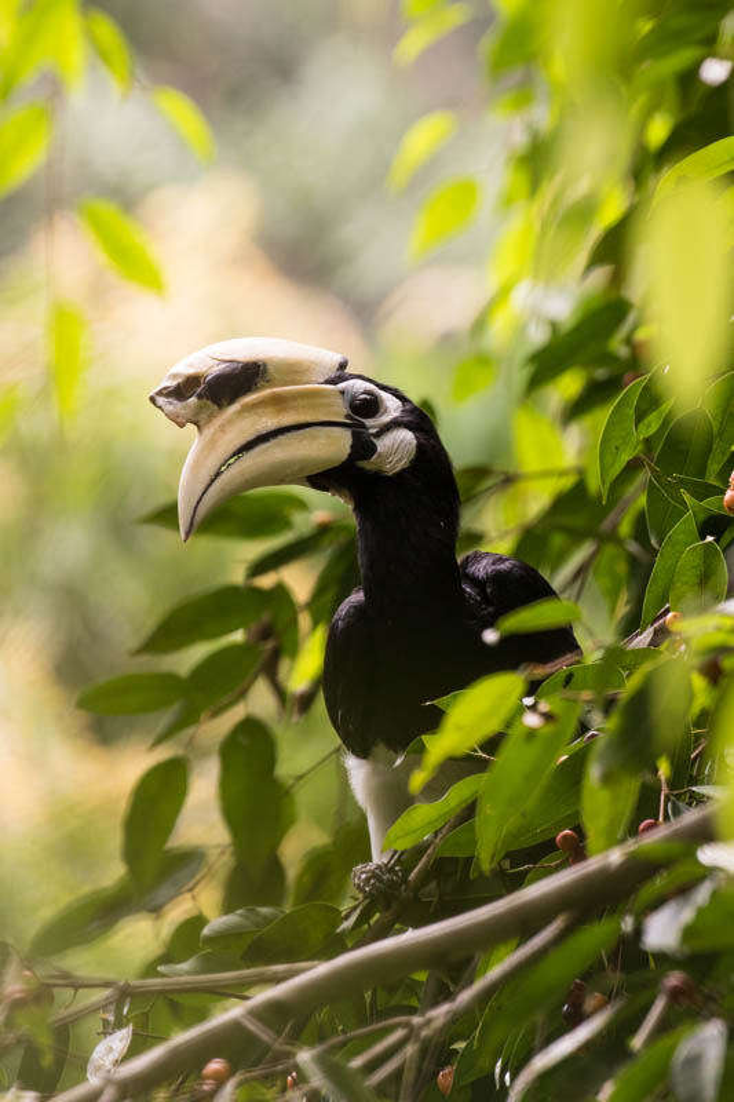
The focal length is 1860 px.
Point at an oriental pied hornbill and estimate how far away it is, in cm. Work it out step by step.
Position in the image: (394, 528)
Edges: (245, 338), (473, 767)
Apparent span = sqrt((473 - 245)**2 + (767 - 338)**2) = 486 px
Physical span ~ 35.2 cm
Distance from the camera = focal length * physical span / apparent span = 1860 * 35.2 / 486 = 134.7 cm
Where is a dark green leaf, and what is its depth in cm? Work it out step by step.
Position in the image: (252, 794)
Edges: (244, 719), (260, 868)
Apparent span = sqrt((260 - 244)**2 + (868 - 719)**2) = 150 px
Physical span ~ 10.6 cm
Distance from the camera = focal length * physical span / apparent span = 1860 * 10.6 / 150 = 131.4 cm
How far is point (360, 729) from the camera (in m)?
1.37
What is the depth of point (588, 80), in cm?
72.6
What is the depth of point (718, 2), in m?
1.20
